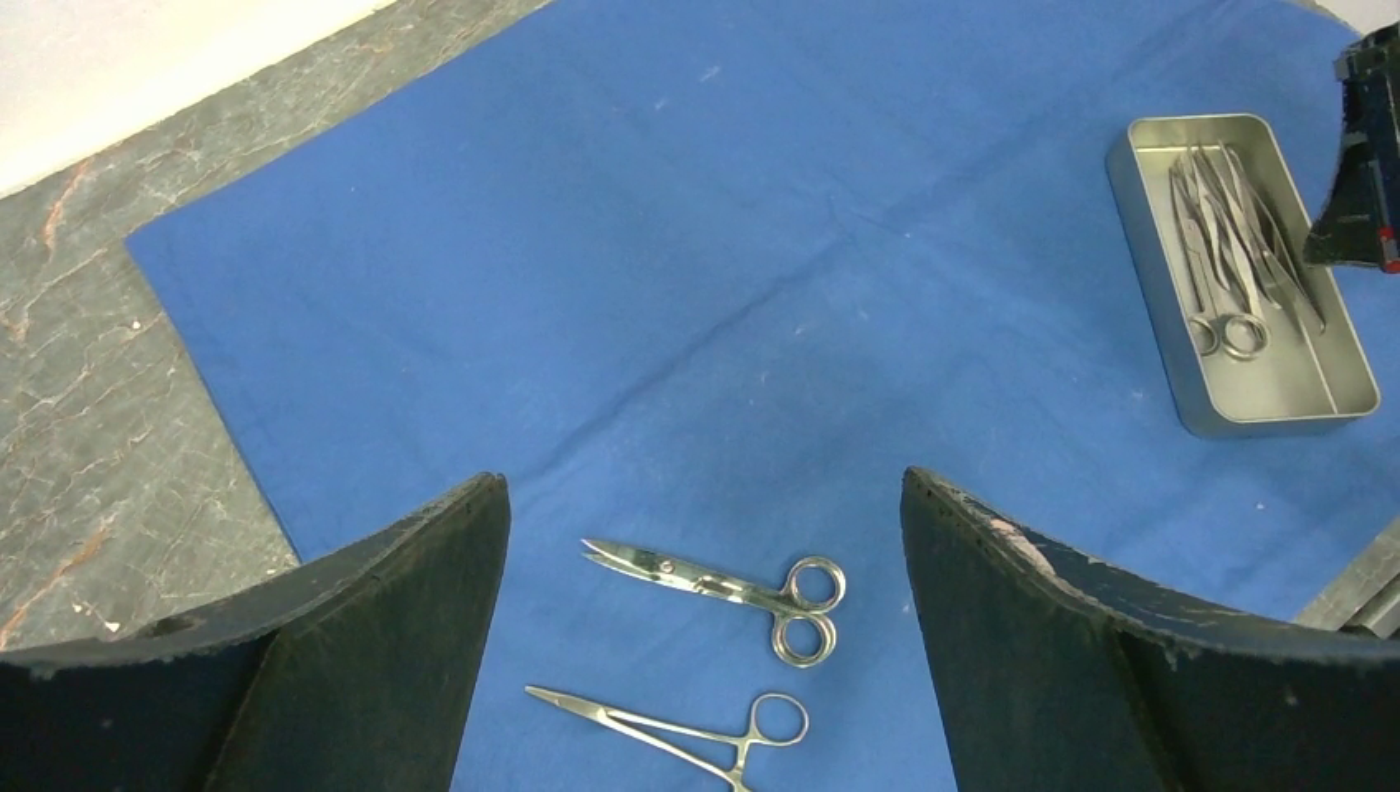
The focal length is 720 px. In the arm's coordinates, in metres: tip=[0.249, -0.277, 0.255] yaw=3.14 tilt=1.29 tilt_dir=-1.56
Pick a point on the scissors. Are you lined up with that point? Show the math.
Scissors: at (654, 568)
Where the gripper would land, going straight down: (724, 617)
Offset right in the image ≈ -0.036 m
Offset up in the image ≈ 0.025 m
Image right, in the arm's axes = (cos(yaw), sin(yaw)) = (cos(3.14), sin(3.14)) = (-1.000, 0.002)
Image up, in the arm's axes = (-sin(yaw), cos(yaw)) = (-0.002, -1.000)
Move = offset right × image right + offset up × image up = -0.036 × (-1.000, 0.002) + 0.025 × (-0.002, -1.000) = (0.036, -0.025) m
Target = tip + move = (0.249, -0.277) + (0.036, -0.025) = (0.285, -0.302) m
Length of the move = √(0.036² + (-0.025)²) = 0.044 m
Lined up (within 0.02 m)? 0.044 ≥ 0.02, so no
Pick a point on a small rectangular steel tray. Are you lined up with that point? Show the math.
Small rectangular steel tray: at (1290, 391)
Where the gripper would land, going straight down: (724, 617)
Offset right in the image ≈ 0.321 m
Offset up in the image ≈ 0.117 m
Image right, in the arm's axes = (cos(yaw), sin(yaw)) = (cos(3.14), sin(3.14)) = (-1.000, 0.002)
Image up, in the arm's axes = (-sin(yaw), cos(yaw)) = (-0.002, -1.000)
Move = offset right × image right + offset up × image up = 0.321 × (-1.000, 0.002) + 0.117 × (-0.002, -1.000) = (-0.321, -0.116) m
Target = tip + move = (0.249, -0.277) + (-0.321, -0.116) = (-0.072, -0.393) m
Length of the move = √((-0.321)² + (-0.116)²) = 0.341 m
Lined up (within 0.02 m)? 0.341 ≥ 0.02, so no
